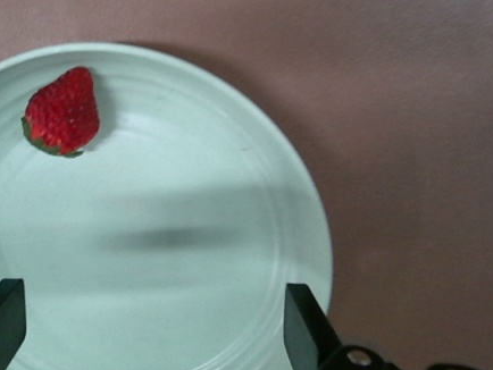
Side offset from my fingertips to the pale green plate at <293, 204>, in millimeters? right by 57mm
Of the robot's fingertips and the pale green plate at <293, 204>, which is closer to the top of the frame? the pale green plate at <293, 204>
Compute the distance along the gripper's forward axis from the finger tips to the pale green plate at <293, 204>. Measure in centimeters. 2.6cm
